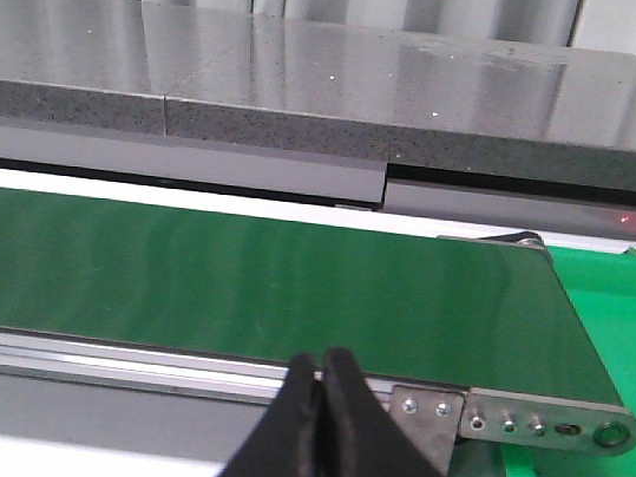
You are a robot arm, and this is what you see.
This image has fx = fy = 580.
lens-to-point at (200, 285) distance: 32.6 cm
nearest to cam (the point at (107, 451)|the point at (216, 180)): the point at (107, 451)
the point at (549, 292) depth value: 35.1 cm
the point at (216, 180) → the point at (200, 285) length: 28.4 cm
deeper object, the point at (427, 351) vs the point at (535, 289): the point at (535, 289)
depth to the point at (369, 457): 7.6 cm
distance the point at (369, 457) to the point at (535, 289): 30.3 cm
